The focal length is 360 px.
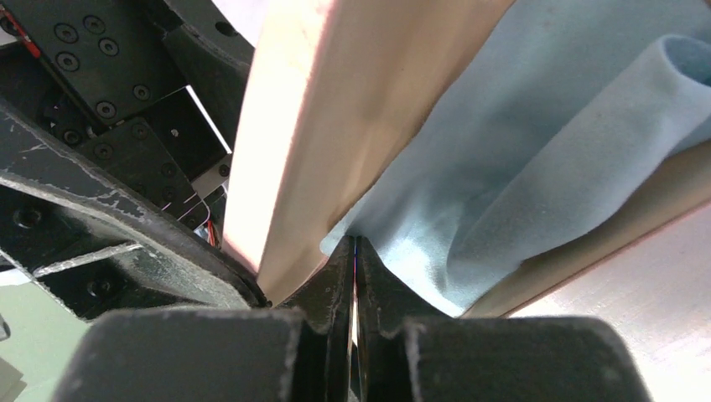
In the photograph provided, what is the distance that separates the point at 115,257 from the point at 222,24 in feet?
0.308

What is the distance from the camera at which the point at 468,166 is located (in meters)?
0.114

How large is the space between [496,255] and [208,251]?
0.264 ft

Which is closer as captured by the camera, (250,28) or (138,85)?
(138,85)

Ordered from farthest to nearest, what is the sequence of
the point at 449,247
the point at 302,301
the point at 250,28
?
the point at 250,28 > the point at 449,247 > the point at 302,301

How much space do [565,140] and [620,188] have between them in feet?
0.049

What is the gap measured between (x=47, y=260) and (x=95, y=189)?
45 mm

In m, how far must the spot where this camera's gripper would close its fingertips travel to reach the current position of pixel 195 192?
0.071

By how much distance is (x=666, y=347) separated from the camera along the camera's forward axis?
94mm

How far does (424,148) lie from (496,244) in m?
0.037

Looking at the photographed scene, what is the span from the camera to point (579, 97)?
8.9 cm

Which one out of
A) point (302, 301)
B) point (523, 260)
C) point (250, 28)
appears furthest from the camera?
point (250, 28)

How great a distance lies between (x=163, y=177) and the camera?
14.3cm

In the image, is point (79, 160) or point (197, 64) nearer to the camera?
point (79, 160)

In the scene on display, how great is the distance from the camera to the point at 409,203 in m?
0.128

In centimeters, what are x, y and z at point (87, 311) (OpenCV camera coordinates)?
(-9.0, 3.7, 11.8)

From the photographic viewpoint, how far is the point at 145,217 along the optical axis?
8.6 centimetres

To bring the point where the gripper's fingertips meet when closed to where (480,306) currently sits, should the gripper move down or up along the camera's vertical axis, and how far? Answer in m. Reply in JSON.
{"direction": "down", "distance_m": 0.021}

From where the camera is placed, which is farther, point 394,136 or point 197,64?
point 197,64

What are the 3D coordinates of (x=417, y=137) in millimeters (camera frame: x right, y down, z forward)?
(19, -20, 115)

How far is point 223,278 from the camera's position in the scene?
0.272 ft

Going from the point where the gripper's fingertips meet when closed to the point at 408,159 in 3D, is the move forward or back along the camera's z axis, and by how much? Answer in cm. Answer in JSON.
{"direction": "back", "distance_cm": 3.0}

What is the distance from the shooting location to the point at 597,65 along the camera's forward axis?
0.275ft

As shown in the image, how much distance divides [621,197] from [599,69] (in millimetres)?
32

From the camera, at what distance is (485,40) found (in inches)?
3.65

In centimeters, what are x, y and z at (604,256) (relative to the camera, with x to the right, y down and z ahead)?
(6.0, 1.4, 8.8)

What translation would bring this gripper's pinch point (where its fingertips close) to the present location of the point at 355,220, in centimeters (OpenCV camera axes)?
(0.0, -1.0, -1.3)
